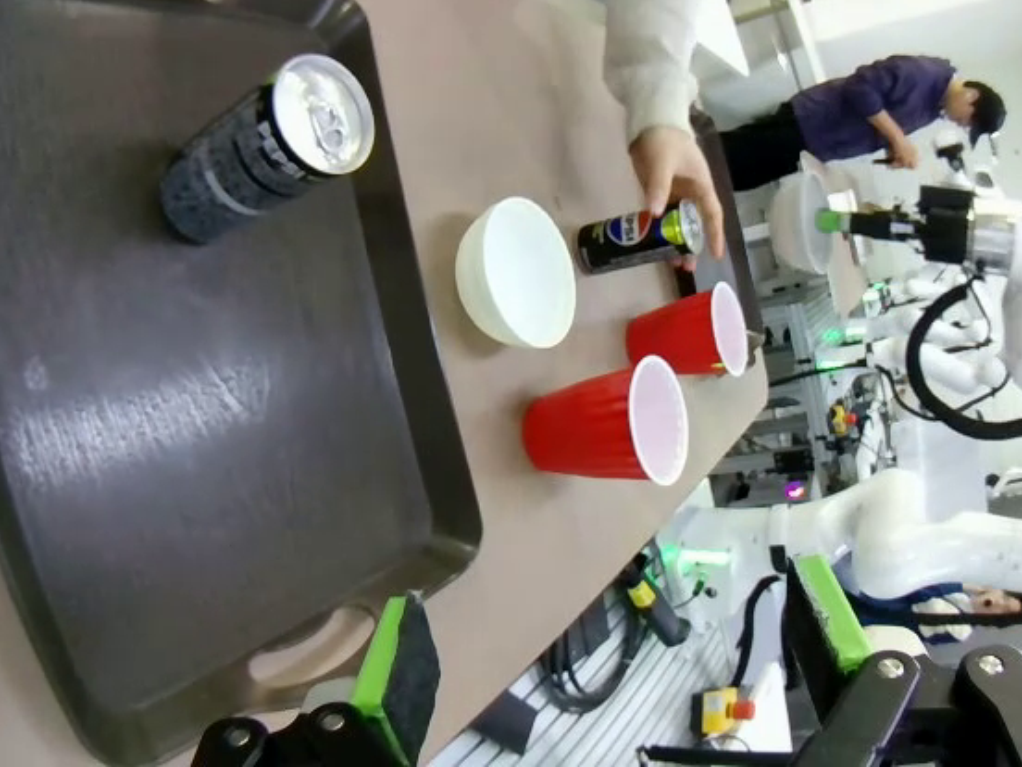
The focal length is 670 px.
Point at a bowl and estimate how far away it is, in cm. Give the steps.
Position in the image: (517, 271)
Edge pixels: (515, 197), (515, 347)
Apparent span = 347 - 197 = 150 px
True span ≈ 10.9 cm
Distance from the camera = focal length · true span / apparent span = 670 · 10.9 / 150 = 48.7 cm
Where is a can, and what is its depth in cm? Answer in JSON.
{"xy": [267, 145], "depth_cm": 23.0}
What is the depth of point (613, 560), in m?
0.606
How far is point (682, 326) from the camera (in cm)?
65.4
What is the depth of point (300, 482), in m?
0.335
